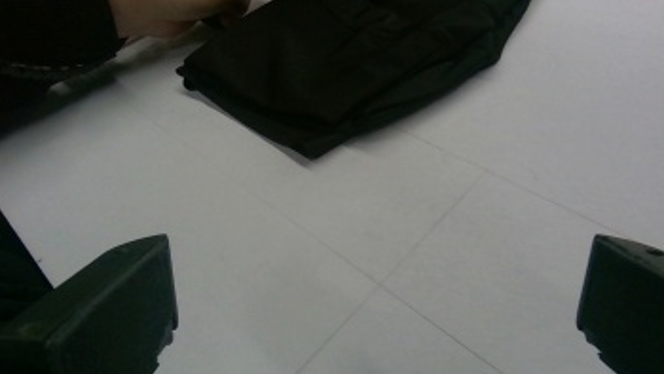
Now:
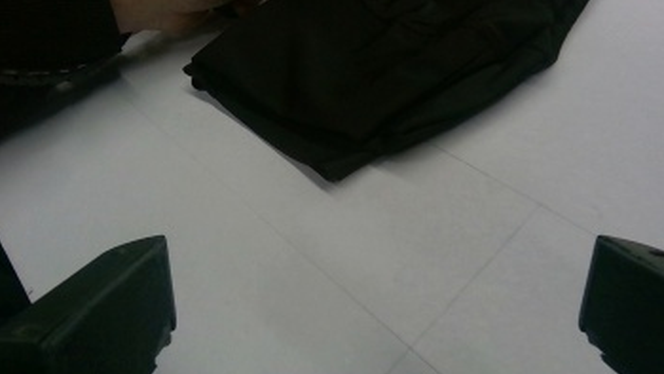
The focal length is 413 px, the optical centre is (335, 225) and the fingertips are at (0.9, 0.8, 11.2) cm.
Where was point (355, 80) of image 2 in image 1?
[329, 75]
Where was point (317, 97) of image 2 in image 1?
[296, 89]
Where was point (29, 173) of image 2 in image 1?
[34, 163]
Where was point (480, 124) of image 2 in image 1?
[436, 110]
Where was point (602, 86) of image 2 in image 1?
[537, 78]
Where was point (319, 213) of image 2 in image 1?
[300, 185]
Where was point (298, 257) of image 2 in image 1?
[282, 219]
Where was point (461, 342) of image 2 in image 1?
[423, 277]
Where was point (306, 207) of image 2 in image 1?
[288, 181]
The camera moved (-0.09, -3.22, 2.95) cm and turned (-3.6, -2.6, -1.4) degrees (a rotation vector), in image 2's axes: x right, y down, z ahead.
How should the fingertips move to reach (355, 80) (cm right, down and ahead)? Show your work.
Same point in image 1: (329, 75)
Lens distortion: small
With the camera's turn undone = (329, 75) rotated by (3.6, 2.6, 1.4) degrees = (352, 45)
Shift in y = 45 - 80 = -35 px
Pixels from centre = 45 - 225 = -180 px
Depth = (focal length · move down - pixels from centre · move ahead) / shift = (413 · (-3.22) - (-180) · 2.95) / (-35) = (-1329.86 - (-531)) / (-35) = -798.86 / (-35) = 22.8 cm
Right of the camera = (x - centre x) · depth / focal length = (355 - 335) · 22.8 / 413 = 1.1 cm
Down from the camera = (y - centre y) · depth / focal length = (80 - 225) · 22.8 / 413 = -8.0 cm
Offset = (right, down, depth) - fingertips = (1.1, -8.0, 22.8) - (0.9, 0.8, 11.2) = (0.2, -8.8, 11.6) cm
Between the fingers? no
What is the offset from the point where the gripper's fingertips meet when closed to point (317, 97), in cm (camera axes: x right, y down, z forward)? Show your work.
Same point in image 1: (296, 89)
Lens distortion: small
With the camera's turn undone = (296, 89) rotated by (3.6, 2.6, 1.4) degrees = (318, 59)
Shift in y = 59 - 97 = -38 px
Pixels from centre = 59 - 225 = -166 px
Depth = (focal length · move down - pixels from centre · move ahead) / shift = (413 · (-3.22) - (-166) · 2.95) / (-38) = (-1329.86 - (-489.7)) / (-38) = -840.16 / (-38) = 22.1 cm
Right of the camera = (x - centre x) · depth / focal length = (317 - 335) · 22.1 / 413 = -1.0 cm
Down from the camera = (y - centre y) · depth / focal length = (97 - 225) · 22.1 / 413 = -6.8 cm
Offset = (right, down, depth) - fingertips = (-1.0, -6.8, 22.1) - (0.9, 0.8, 11.2) = (-1.9, -7.6, 10.9) cm
Between the fingers? no
